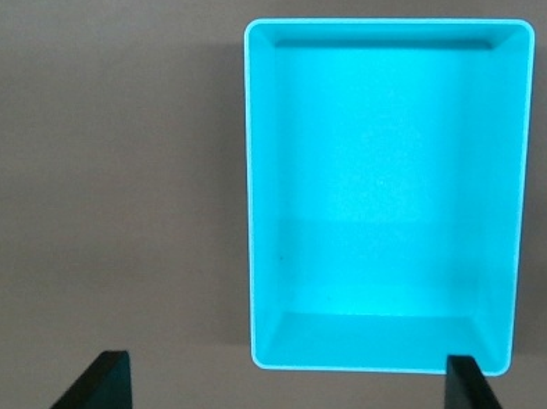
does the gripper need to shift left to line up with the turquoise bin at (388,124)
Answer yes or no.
no

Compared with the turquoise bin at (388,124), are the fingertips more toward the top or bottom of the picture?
bottom

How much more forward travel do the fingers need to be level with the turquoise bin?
approximately 15.8 inches

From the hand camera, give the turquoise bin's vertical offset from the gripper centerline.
up 2.5 inches

